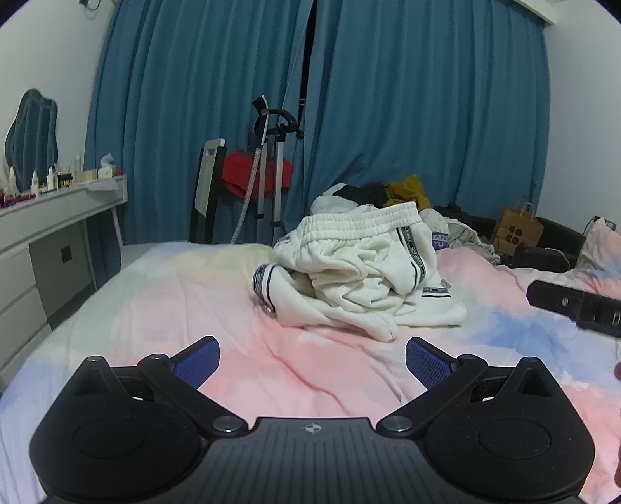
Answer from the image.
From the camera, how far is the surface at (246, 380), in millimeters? 331 mm.
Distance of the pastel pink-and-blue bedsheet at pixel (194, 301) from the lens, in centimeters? 47.0 cm.
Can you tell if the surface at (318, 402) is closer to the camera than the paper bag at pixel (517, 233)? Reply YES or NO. YES.
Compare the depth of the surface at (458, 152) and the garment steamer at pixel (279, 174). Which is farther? The surface at (458, 152).
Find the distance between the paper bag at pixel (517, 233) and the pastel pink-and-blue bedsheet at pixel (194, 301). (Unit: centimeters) 184.1 cm.
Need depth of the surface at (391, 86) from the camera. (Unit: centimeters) 142.0 cm.
